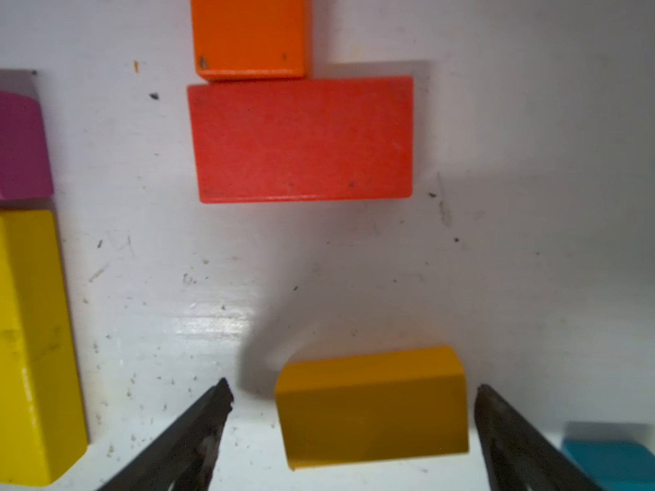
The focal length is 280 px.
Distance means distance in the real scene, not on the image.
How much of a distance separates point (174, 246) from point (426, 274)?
0.287 feet

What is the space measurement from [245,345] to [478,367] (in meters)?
0.09

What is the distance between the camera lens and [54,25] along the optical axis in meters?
0.09

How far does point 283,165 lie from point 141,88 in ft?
0.17

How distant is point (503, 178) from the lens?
8.5 cm

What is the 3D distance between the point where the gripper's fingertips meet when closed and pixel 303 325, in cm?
2.8

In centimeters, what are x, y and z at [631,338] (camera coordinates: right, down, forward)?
(10.9, 3.1, 9.1)

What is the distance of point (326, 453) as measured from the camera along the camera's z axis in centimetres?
8.8

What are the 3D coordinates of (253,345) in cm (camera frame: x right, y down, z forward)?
(-2.7, 3.5, 10.4)

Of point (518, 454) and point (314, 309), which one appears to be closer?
point (518, 454)

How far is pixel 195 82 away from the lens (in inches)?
3.44

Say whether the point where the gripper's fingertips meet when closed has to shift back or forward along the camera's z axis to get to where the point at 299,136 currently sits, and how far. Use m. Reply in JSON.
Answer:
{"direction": "back", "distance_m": 0.020}

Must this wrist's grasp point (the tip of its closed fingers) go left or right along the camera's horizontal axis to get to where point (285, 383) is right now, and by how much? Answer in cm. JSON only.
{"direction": "left", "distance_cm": 2.0}

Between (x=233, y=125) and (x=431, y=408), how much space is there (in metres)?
0.10

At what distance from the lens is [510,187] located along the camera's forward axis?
0.09 metres

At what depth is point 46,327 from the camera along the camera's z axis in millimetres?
98

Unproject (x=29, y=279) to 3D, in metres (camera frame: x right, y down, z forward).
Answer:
(-0.092, 0.010, 0.091)

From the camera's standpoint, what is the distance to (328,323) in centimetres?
10.1

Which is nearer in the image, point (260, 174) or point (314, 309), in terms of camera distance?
point (260, 174)

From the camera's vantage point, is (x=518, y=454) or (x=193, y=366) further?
(x=193, y=366)

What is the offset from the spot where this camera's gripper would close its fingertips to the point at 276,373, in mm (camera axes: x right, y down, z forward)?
(-26, -5, 11)

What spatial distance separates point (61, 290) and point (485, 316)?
148 millimetres

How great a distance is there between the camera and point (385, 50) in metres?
0.08

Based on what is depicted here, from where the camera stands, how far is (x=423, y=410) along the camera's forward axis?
0.08 m

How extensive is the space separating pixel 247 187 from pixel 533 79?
9.0 centimetres
